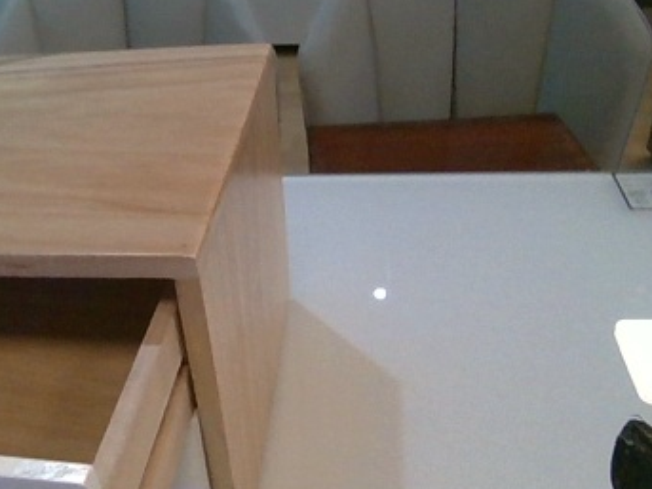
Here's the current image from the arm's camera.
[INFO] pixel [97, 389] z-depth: 14.4 in.
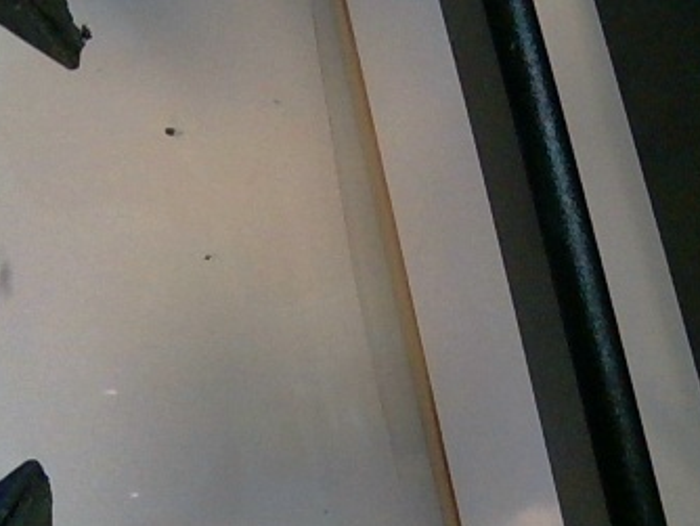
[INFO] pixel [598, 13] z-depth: 4.6 in.
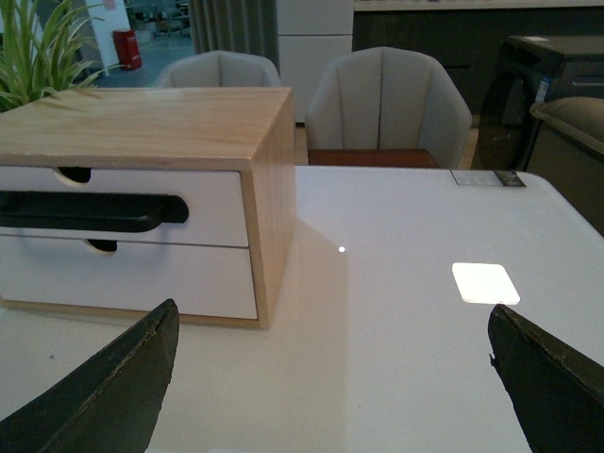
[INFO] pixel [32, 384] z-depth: 15.3 in.
